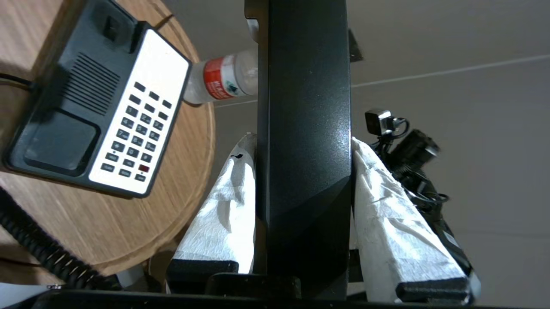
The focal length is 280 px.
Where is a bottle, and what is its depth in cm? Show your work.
Location: (224, 76)
Edges: (217, 58), (225, 99)
Apparent span = √((225 - 217)² + (99 - 58)²) = 42 px
Actual span ≈ 6.0 cm
Distance = focal length × actual span / apparent span = 280 × 6.0 / 42 = 40.0 cm
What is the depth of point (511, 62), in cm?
80.7
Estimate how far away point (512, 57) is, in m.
0.79
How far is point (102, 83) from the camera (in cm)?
30.4
